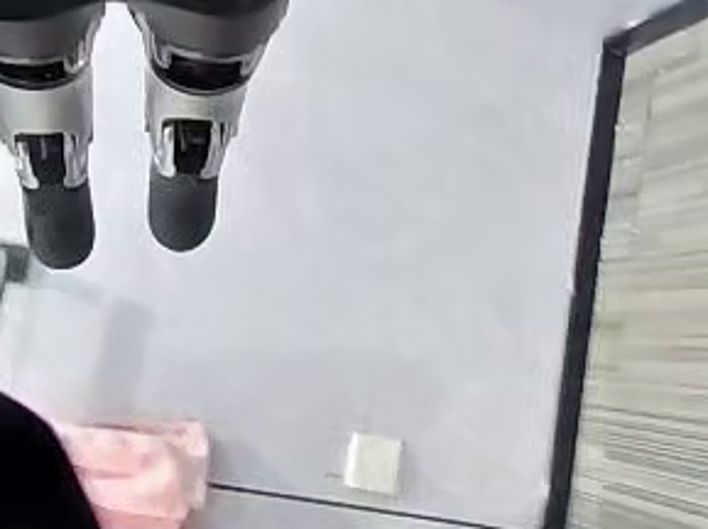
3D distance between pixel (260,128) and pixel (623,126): 59 centimeters
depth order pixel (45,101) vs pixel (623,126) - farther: pixel (623,126)
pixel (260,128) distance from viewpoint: 98 centimeters
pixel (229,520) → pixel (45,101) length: 86 centimeters
